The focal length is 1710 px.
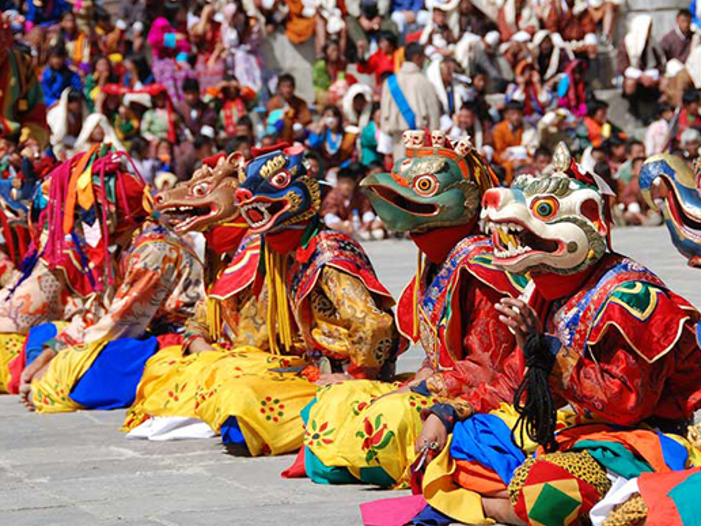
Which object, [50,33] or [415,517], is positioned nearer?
[415,517]

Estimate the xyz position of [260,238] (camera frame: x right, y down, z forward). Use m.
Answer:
(-0.42, -0.11, 7.93)

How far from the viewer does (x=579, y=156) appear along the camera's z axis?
20756 millimetres

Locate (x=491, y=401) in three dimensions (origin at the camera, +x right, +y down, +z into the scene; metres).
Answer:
(0.49, 0.49, 5.99)

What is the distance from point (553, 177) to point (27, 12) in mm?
16572

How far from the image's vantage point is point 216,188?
8.00 metres

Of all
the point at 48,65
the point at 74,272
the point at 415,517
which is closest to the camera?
the point at 415,517

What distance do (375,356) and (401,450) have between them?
2.87ft

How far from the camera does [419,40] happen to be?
2194 cm

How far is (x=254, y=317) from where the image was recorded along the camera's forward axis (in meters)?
7.95

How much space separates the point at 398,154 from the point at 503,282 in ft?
46.0

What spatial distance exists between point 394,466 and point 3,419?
10.5 ft

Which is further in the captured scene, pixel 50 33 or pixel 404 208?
pixel 50 33

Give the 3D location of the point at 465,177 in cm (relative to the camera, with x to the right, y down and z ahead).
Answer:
(43, -32, 640)

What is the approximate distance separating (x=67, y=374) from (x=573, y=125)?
12854 mm

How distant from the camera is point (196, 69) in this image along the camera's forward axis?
21344 millimetres

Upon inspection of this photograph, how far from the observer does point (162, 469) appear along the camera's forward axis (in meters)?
7.11

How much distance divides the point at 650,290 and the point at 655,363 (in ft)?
0.78

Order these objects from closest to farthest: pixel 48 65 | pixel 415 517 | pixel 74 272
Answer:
pixel 415 517, pixel 74 272, pixel 48 65

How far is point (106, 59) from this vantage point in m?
20.5

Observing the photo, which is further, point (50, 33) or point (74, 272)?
point (50, 33)

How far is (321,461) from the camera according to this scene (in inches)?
257

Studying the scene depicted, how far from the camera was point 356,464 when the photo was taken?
6349mm
